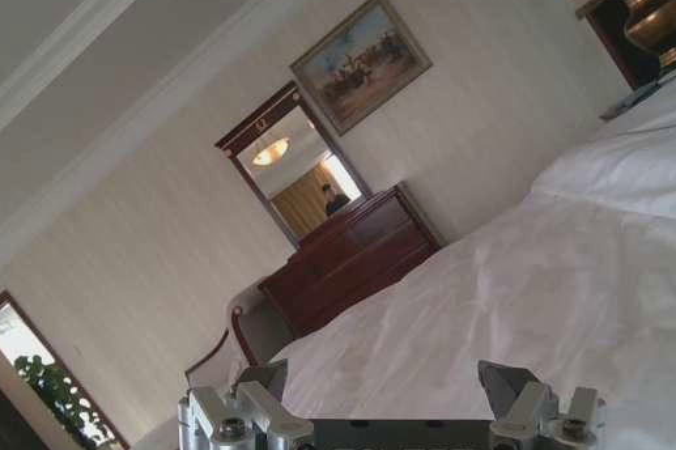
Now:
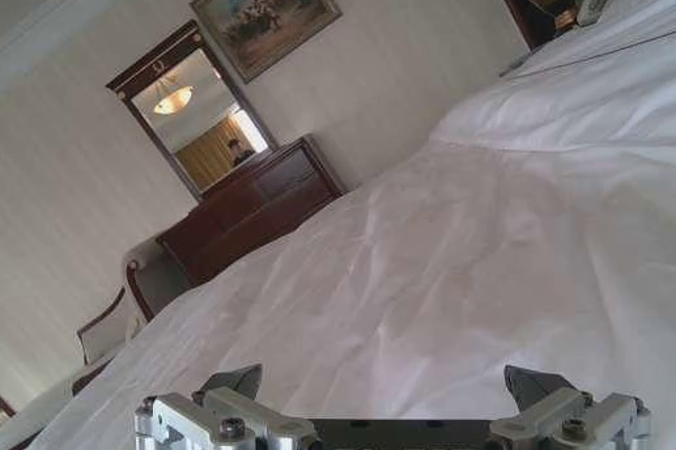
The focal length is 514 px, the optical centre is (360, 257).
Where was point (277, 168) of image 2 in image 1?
[372, 216]
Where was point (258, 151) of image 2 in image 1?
[352, 199]
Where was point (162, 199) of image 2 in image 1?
[263, 247]
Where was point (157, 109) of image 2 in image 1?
[256, 160]
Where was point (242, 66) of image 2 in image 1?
[337, 119]
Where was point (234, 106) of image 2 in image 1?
[326, 153]
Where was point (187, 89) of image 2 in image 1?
[284, 140]
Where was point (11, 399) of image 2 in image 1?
[125, 433]
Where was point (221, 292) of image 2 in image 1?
[330, 347]
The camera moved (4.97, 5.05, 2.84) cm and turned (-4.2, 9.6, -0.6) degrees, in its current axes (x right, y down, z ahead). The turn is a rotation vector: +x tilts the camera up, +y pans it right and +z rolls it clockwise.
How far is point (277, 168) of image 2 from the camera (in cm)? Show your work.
In image 1: (372, 216)
Lens distortion: small
Without the rotation = (372, 216) rotated by (4.2, -9.6, 0.6) degrees = (286, 177)
Shift in x = 286 − 277 = 9 px, too small to triangulate
Depth ≈ 316.3 cm
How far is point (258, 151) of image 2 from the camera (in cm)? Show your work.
In image 1: (352, 199)
Lens distortion: small
Without the rotation = (352, 199) rotated by (4.2, -9.6, 0.6) degrees = (265, 159)
Shift in y = 159 − 151 = 8 px, too small to triangulate
Depth ≈ 353.9 cm
